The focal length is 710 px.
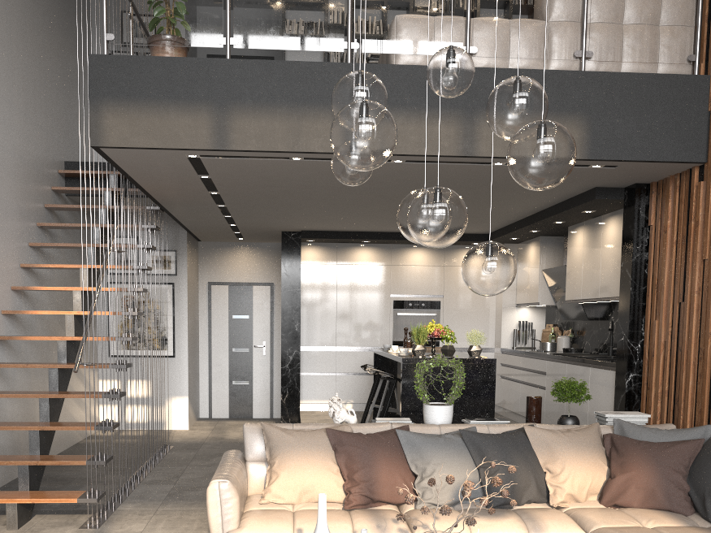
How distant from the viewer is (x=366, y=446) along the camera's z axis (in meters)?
4.24

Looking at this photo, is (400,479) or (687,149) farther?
(687,149)

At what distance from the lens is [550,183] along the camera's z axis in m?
2.59

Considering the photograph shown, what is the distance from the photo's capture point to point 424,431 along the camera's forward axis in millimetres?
4583

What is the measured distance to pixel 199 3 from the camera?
5.18 meters

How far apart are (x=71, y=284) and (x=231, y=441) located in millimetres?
2631

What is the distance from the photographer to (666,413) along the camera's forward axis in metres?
5.59

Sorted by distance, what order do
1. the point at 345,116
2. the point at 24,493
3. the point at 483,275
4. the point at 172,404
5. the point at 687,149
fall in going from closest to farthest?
the point at 345,116 < the point at 483,275 < the point at 24,493 < the point at 687,149 < the point at 172,404

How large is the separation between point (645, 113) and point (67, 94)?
20.4 feet

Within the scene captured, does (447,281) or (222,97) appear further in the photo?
(447,281)

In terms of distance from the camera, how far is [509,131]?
9.51 ft

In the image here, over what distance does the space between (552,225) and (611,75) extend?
280cm

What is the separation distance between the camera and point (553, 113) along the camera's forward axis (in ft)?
17.3

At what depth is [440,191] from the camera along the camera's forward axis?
9.23 feet

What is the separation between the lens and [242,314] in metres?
10.7

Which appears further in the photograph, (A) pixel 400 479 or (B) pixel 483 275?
(A) pixel 400 479

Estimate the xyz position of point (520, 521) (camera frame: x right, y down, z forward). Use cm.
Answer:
(93, 142, 385)

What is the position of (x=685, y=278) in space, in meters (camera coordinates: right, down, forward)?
(2.48, 0.10, 5.50)

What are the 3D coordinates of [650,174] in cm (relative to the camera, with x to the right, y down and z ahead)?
(228, -69, 578)

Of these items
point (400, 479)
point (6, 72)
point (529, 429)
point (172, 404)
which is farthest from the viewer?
point (172, 404)

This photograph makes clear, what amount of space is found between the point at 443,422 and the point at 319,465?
111 centimetres

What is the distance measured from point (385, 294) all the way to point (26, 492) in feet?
19.1

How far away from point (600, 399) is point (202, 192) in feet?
13.5
